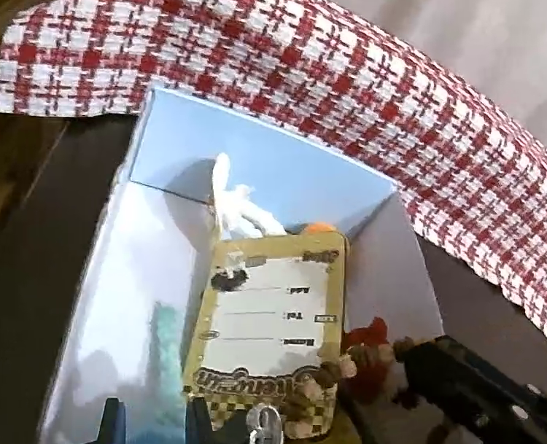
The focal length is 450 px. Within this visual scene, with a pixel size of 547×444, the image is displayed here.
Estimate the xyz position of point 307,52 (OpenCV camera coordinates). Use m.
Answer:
(0.028, -0.115, 0.289)

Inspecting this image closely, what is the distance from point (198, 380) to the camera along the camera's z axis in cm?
17.6

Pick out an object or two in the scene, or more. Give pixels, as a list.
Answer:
- teal beaded strand [163,348]

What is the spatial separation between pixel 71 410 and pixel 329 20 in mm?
286

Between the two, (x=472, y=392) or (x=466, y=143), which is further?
(x=466, y=143)

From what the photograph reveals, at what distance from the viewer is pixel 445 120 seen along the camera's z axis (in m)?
0.328

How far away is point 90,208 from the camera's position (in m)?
0.235

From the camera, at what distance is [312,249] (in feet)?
0.696

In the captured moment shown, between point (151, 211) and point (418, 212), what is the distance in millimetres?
253

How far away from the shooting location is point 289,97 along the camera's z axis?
31.7cm

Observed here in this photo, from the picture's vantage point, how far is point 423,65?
35.1cm

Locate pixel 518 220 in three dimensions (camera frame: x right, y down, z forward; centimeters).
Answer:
(24.4, -1.3, 39.5)

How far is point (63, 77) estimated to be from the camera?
25.4 centimetres

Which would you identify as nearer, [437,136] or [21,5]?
[437,136]

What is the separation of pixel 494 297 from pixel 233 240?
30.2 cm

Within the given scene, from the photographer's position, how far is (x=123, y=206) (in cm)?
24.5

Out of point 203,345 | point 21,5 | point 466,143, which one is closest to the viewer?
point 203,345

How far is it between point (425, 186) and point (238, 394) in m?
0.277
